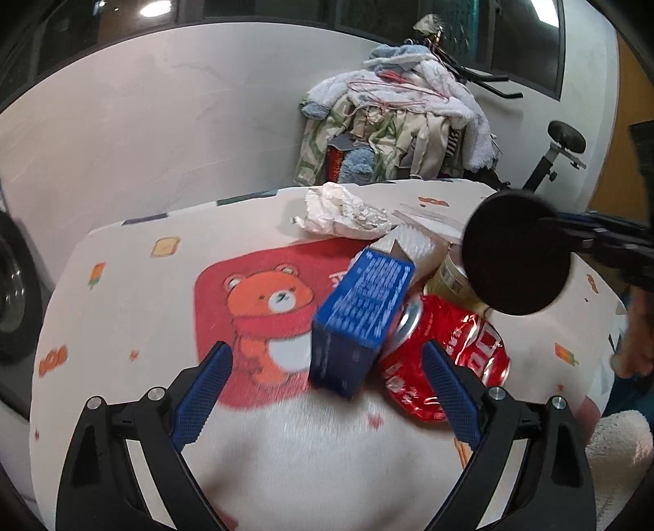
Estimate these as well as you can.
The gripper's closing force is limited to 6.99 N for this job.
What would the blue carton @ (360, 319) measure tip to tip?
110 mm.

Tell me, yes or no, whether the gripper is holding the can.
No, it isn't.

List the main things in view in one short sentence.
A table holds a small box, a dented can, crumpled white paper and a beige cylindrical container, with a pile of clothes behind it.

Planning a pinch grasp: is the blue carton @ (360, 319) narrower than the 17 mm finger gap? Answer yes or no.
No.

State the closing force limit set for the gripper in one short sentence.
The gripper's closing force is limited to 6.99 N.

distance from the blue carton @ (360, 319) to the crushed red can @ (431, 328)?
71 mm.

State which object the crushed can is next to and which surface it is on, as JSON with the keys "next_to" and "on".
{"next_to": "blue box", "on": "table"}

